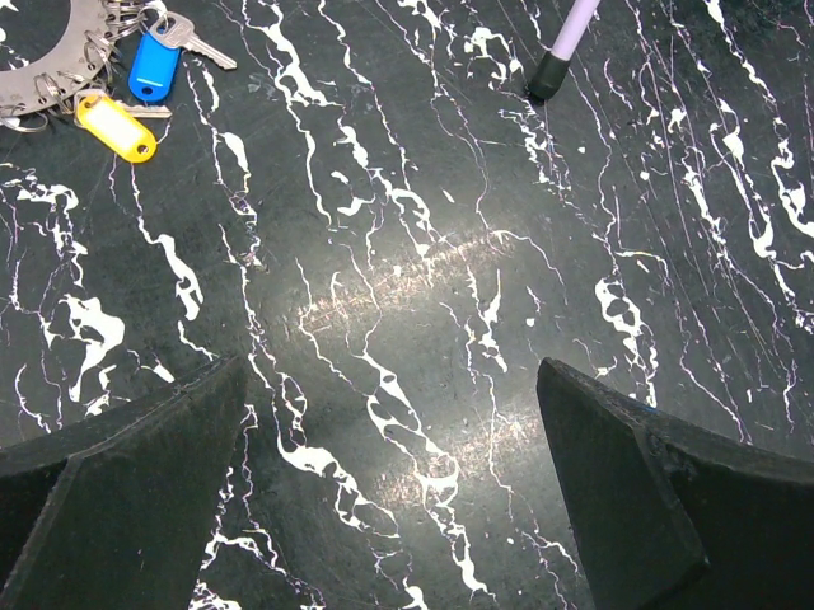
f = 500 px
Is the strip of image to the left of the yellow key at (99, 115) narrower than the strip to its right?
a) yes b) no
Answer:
a
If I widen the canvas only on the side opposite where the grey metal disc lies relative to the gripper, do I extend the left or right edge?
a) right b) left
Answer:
a
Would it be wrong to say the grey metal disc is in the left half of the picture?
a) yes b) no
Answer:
b
